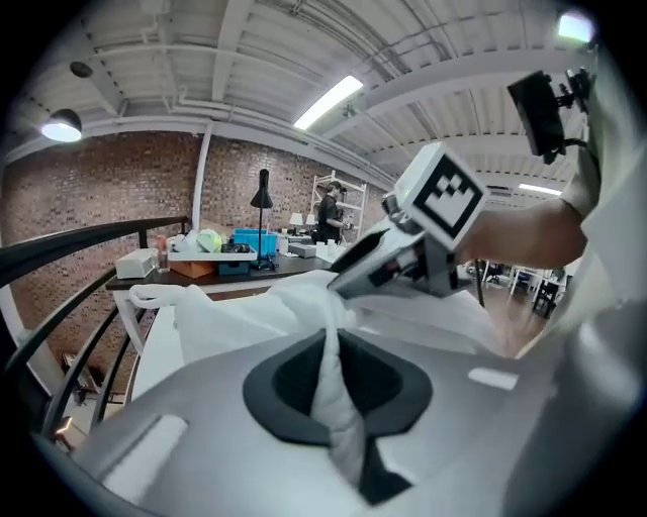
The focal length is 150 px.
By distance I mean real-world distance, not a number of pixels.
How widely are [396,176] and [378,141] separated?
196.7 centimetres

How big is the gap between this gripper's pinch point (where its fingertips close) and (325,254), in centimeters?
109.4

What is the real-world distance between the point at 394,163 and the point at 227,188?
399.0cm

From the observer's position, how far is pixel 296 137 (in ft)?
7.803

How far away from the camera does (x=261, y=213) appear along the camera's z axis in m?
0.720

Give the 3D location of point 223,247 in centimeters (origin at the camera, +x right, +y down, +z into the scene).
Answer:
(-47.3, -3.1, 61.9)

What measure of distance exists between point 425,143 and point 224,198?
12.776 feet

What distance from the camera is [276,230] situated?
9.331 feet

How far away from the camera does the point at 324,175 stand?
3191mm

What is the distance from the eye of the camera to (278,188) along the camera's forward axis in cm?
269.6

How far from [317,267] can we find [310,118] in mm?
1958

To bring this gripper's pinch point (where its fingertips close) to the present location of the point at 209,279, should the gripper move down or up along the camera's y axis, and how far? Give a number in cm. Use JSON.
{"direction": "down", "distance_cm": 5.3}

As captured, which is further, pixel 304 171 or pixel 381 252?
pixel 304 171

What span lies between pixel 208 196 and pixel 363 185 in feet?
9.761

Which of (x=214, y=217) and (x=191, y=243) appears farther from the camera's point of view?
(x=214, y=217)

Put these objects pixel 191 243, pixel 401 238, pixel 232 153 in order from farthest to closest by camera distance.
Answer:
1. pixel 232 153
2. pixel 191 243
3. pixel 401 238

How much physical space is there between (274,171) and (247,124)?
1007mm

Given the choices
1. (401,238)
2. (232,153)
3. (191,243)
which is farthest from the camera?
(232,153)

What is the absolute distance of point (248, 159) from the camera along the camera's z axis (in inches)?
88.60

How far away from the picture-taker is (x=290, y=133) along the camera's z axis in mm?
2226

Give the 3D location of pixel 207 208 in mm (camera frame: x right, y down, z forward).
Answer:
(-1952, -752, 2062)

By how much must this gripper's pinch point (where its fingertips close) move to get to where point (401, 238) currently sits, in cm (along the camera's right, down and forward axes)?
(6.7, -7.0, 3.7)

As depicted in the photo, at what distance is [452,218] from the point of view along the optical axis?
0.106m

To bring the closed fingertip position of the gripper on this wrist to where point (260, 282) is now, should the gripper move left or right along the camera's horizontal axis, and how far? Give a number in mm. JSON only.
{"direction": "left", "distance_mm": 330}

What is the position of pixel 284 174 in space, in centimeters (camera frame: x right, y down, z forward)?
(-83.4, -155.7, 269.8)

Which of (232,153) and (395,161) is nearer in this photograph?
(232,153)

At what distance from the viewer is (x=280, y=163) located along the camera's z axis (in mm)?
2599
